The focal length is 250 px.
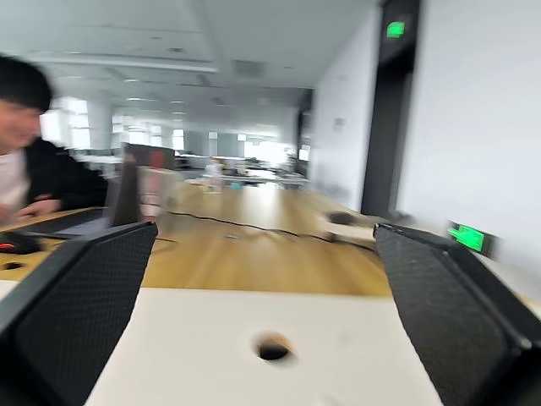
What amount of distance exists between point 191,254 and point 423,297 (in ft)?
1.894

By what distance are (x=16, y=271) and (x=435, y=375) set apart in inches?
24.16

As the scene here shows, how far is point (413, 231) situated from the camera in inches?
3.05

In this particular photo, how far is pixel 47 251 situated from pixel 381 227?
0.676 m

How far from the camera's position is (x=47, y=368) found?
4.9 centimetres

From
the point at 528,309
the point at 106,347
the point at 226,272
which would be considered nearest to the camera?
the point at 528,309

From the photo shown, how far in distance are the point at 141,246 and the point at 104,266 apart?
0.021m

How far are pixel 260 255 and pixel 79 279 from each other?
0.565 meters

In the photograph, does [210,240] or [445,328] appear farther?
[210,240]

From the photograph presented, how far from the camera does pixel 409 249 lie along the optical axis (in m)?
0.074

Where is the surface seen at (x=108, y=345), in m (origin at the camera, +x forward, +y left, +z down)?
(0.069, 0.044, 0.035)

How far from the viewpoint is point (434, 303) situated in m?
0.062

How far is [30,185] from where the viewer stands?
2.907 ft

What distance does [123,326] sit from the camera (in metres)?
0.077

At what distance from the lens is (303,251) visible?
67.2 centimetres

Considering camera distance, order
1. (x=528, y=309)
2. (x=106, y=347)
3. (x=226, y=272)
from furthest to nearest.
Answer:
1. (x=226, y=272)
2. (x=106, y=347)
3. (x=528, y=309)

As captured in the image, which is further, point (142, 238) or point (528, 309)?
point (142, 238)

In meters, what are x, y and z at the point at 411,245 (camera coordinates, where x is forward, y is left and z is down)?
(0.073, -0.040, 0.008)

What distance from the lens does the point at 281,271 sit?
1.768 ft

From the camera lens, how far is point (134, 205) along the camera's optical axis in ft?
1.949

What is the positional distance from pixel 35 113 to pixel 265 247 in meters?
0.714

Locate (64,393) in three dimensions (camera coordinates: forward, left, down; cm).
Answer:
(5.3, 4.3, 3.7)

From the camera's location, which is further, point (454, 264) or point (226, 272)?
point (226, 272)
